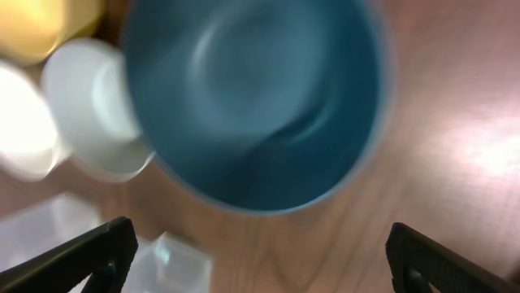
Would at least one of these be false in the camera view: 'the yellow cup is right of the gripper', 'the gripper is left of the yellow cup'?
yes
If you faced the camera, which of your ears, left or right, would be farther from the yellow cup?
left
